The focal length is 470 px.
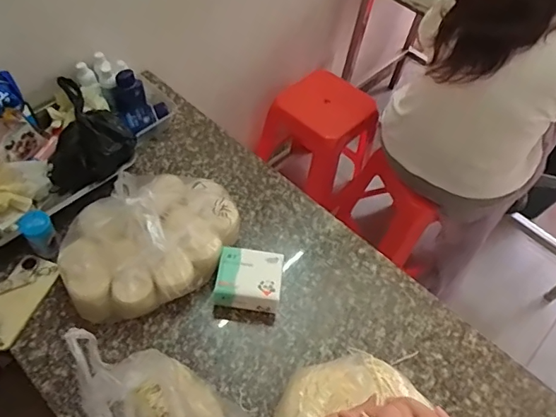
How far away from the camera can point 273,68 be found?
1.615 meters

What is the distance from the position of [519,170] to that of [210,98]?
895 millimetres

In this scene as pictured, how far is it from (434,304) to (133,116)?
2.359ft

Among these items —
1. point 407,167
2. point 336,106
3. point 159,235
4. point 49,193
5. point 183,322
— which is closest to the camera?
point 159,235

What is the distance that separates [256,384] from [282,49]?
1139 millimetres

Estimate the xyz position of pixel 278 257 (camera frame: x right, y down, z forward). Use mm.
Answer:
(1, 85, 823)

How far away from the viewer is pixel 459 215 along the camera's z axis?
4.374 ft

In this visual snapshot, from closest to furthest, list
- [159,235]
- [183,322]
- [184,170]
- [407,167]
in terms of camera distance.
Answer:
[159,235] → [183,322] → [184,170] → [407,167]

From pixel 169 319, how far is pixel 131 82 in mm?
514

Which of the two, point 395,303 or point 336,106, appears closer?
point 395,303

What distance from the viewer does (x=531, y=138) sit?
1104mm

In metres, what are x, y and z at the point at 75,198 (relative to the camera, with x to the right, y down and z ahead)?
(-0.392, -0.019, 0.893)

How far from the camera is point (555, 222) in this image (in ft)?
6.669

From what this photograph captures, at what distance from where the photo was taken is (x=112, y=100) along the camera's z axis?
1.004 meters

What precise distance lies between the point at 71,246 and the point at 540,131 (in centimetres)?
101.2

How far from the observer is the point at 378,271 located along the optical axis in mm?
901

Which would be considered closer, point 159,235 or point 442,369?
point 159,235

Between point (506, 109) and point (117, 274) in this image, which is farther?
point (506, 109)

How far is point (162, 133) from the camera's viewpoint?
1041mm

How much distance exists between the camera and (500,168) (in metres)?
1.144

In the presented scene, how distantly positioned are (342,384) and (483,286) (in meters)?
1.226

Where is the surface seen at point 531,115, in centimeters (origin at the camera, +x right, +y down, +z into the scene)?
(54.1, -19.9, 104.8)

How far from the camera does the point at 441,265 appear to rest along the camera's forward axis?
1566 mm
